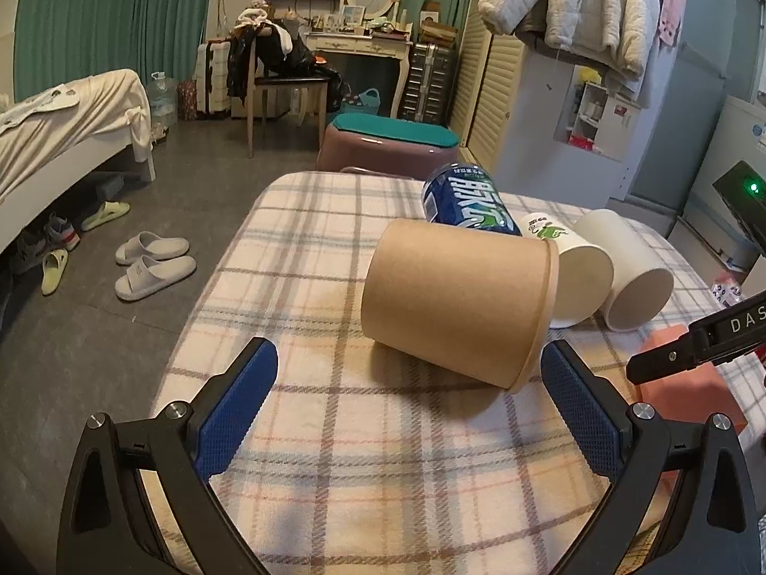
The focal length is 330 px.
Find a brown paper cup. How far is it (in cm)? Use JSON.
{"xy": [466, 301], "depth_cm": 14.1}
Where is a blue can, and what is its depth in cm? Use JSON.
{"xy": [460, 195], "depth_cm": 23.5}
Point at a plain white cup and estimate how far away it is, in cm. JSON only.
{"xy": [643, 284], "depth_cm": 20.3}
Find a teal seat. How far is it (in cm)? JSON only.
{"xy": [362, 124], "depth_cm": 74.3}
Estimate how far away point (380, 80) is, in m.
2.183
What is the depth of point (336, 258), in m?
0.252
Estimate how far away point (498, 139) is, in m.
1.301
